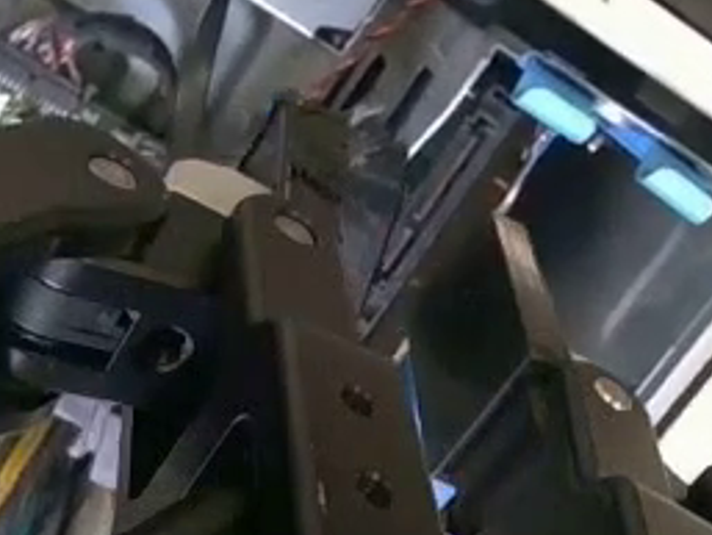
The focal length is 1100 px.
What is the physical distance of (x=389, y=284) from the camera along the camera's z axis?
0.230m

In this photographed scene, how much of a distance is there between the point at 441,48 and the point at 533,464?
14.3 cm

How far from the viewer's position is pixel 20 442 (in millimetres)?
293

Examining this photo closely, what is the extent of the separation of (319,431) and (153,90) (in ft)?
0.901

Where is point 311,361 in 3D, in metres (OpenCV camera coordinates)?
(-0.004, 0.008, 0.091)

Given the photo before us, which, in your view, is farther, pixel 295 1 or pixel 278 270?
pixel 295 1

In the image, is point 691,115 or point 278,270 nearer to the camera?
point 278,270

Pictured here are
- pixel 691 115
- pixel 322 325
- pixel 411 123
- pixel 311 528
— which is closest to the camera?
pixel 311 528

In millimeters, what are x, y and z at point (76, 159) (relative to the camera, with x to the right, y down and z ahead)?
(-27, -10, 106)

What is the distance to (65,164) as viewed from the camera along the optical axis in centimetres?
10.4

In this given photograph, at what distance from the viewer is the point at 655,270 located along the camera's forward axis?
260mm

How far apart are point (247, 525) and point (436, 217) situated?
0.478 feet

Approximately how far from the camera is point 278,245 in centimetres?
11.1

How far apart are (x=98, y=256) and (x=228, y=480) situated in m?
0.027

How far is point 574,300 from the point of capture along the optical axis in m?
0.280

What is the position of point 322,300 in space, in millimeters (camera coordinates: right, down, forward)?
(-3, 3, 107)

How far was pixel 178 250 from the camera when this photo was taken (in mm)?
113

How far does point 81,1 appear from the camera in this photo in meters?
0.337

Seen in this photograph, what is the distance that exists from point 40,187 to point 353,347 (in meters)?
0.032

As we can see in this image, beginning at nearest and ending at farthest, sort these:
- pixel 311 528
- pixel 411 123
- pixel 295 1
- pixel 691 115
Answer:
pixel 311 528 < pixel 691 115 < pixel 411 123 < pixel 295 1

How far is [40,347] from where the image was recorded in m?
0.105

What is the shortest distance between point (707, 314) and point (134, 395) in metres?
0.150

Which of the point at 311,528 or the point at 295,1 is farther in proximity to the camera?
the point at 295,1
